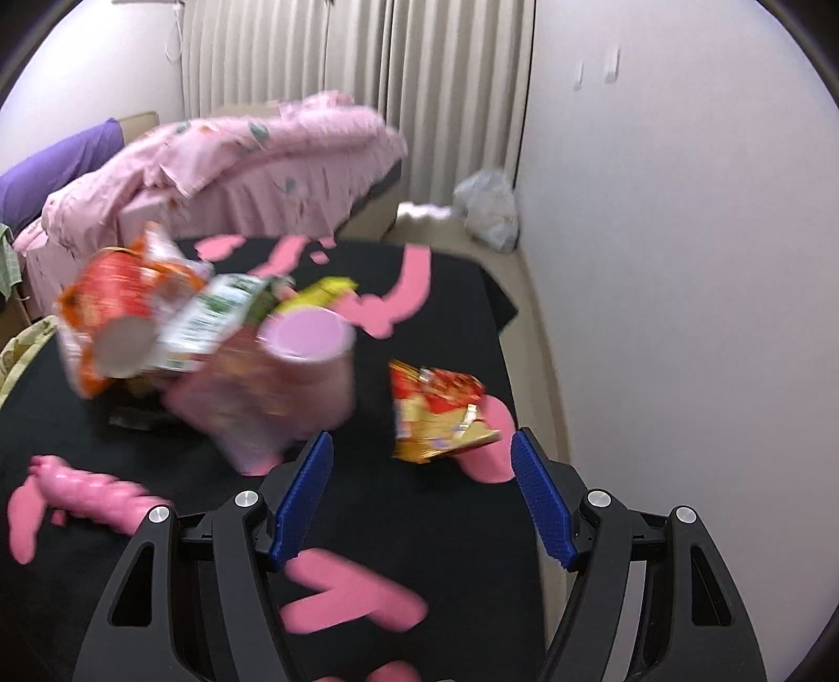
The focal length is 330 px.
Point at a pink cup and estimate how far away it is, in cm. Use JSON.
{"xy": [310, 362], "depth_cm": 16.3}
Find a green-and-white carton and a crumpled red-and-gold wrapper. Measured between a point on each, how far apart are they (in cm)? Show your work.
Green-and-white carton: pixel (221, 320), depth ≈ 20.6 cm
Crumpled red-and-gold wrapper: pixel (438, 412), depth ≈ 19.7 cm
Gap in the image plane ≈ 16.9 cm
Depth gap = 20.6 - 19.7 = 0.9 cm
Total distance = sqrt(gap in the image plane^2 + depth gap^2) = sqrt(16.9^2 + 0.9^2) = 16.9 cm
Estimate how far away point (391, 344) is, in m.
0.28
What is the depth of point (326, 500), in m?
0.17
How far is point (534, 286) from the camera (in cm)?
130.0
